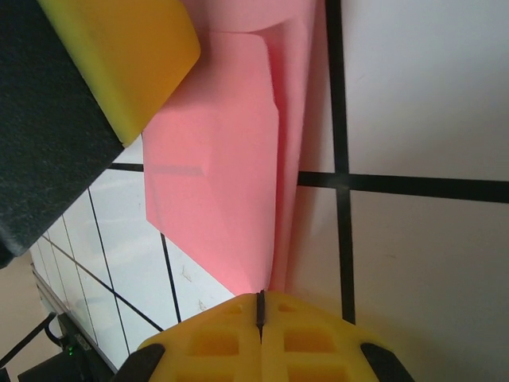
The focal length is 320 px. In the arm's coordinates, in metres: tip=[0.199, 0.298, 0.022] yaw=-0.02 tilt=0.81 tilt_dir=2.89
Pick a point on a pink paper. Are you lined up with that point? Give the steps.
Pink paper: at (211, 141)
Spot straight below the gripper: (285, 294)
Gap right in the picture ≈ -0.031 m
Gap up in the picture ≈ 0.047 m
Picture right, in the arm's axes = (cos(yaw), sin(yaw)) = (cos(-0.02), sin(-0.02)) = (1.000, -0.020)
Picture up, in the arm's axes = (-sin(yaw), cos(yaw)) = (0.020, 1.000)
Move = gap right × picture right + gap up × picture up = -0.031 × (1.000, -0.020) + 0.047 × (0.020, 1.000) = (-0.030, 0.048) m
Target = tip + move = (0.199, 0.298) + (-0.030, 0.048) = (0.169, 0.346) m
Length of the move = √((-0.030)² + 0.048²) = 0.057 m
Lined up (within 0.02 m)? 0.057 ≥ 0.02, so no
